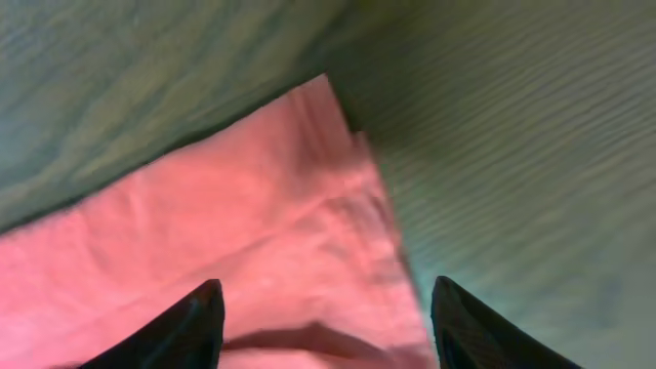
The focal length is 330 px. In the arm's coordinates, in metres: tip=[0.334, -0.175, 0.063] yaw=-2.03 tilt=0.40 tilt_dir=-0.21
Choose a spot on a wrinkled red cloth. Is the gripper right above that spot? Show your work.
Wrinkled red cloth: at (256, 210)
Going straight down, the gripper lands at: (341, 245)
Error right in the image ≈ -0.044 m
Error up in the image ≈ 0.017 m
Image right, in the arm's axes = (cos(yaw), sin(yaw)) = (cos(-2.03), sin(-2.03)) = (-0.443, -0.896)
Image up, in the arm's axes = (-sin(yaw), cos(yaw)) = (0.896, -0.443)
Move = error right * image right + error up * image up = -0.044 * (-0.443, -0.896) + 0.017 * (0.896, -0.443) = (0.035, 0.032) m
Target = tip + move = (0.334, -0.175) + (0.035, 0.032) = (0.369, -0.143) m
Length of the move = sqrt(0.035^2 + 0.032^2) = 0.047 m
Lined up (within 0.02 m)? 0.047 >= 0.02, so no
